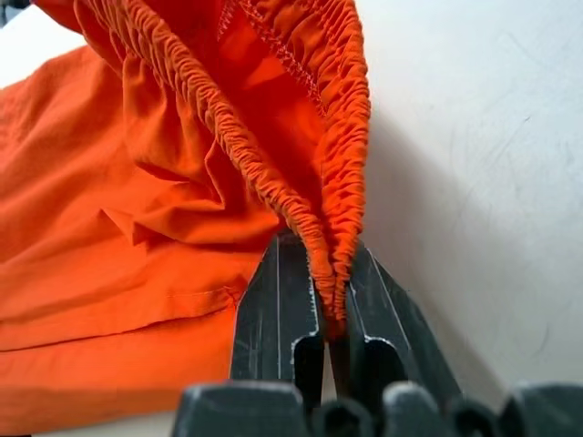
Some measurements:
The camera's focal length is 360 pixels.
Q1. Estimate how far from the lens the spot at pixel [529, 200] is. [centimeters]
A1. About 12.3cm from the camera.

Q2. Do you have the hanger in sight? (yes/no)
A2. No

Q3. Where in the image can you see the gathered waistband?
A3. [346, 137]

